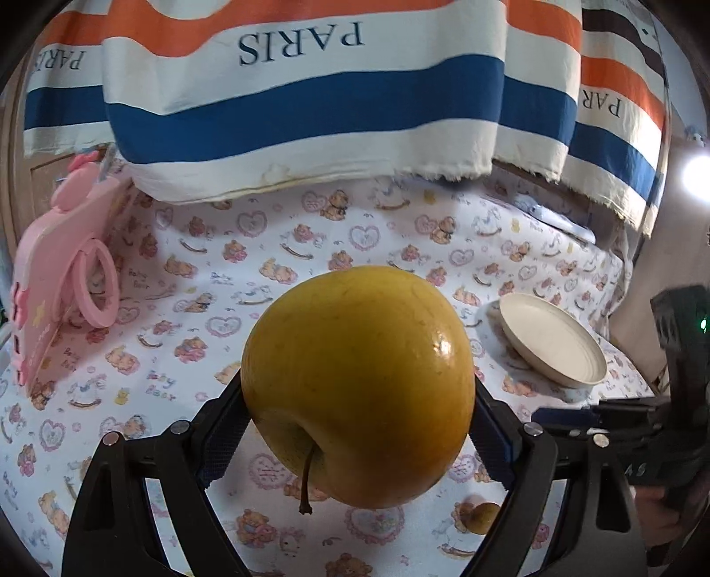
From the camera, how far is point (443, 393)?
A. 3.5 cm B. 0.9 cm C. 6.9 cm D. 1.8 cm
C
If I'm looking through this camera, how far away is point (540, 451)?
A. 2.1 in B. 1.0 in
A
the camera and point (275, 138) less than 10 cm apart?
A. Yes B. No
B
